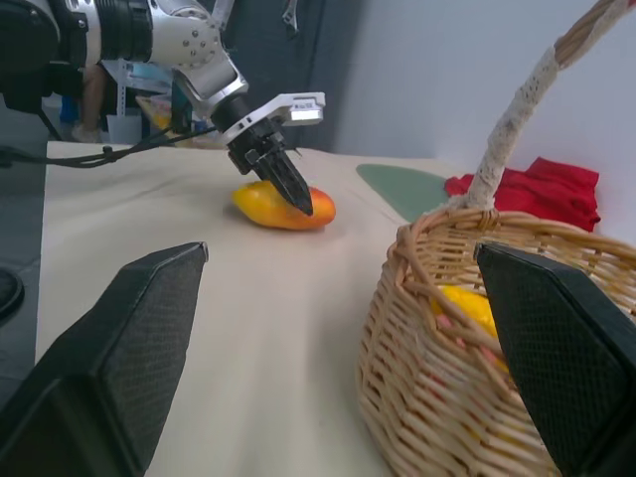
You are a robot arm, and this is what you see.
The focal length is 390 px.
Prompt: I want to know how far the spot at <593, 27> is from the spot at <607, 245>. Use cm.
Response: 15.5 cm

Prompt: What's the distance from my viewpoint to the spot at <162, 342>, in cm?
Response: 7.3 cm

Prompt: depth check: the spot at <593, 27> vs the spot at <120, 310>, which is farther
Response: the spot at <593, 27>

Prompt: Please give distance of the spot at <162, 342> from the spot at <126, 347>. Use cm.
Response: 1.4 cm

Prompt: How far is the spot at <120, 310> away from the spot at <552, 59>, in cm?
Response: 24.6 cm

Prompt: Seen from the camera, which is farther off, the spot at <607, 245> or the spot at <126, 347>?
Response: the spot at <607, 245>

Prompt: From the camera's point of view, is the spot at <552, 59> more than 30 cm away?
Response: no

